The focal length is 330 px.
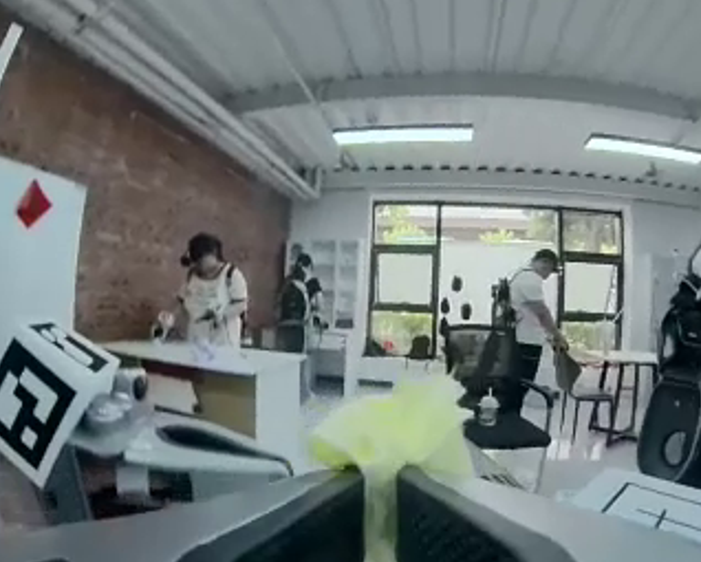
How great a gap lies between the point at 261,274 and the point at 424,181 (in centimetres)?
231.2

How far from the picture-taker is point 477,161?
12.141 ft

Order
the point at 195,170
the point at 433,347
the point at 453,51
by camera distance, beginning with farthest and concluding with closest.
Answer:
the point at 433,347, the point at 195,170, the point at 453,51

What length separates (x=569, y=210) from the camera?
148.23 inches

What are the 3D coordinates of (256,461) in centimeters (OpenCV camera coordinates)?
(-6.0, 11.2, 18.8)

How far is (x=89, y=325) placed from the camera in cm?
184.2

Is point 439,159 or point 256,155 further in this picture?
point 439,159

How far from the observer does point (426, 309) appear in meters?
4.12

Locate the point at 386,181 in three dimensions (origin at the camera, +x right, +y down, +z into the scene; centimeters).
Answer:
(45.7, -128.5, 419.2)

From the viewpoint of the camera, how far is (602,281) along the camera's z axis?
3631 millimetres

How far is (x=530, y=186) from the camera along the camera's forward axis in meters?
3.68

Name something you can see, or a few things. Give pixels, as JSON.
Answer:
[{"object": "cloth", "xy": [386, 426]}]

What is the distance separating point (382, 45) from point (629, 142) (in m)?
2.06

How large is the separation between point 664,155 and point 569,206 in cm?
168.6

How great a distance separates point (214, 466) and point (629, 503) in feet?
1.75

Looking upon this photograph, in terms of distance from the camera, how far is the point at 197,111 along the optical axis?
7.778ft

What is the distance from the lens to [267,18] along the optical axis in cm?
187.6
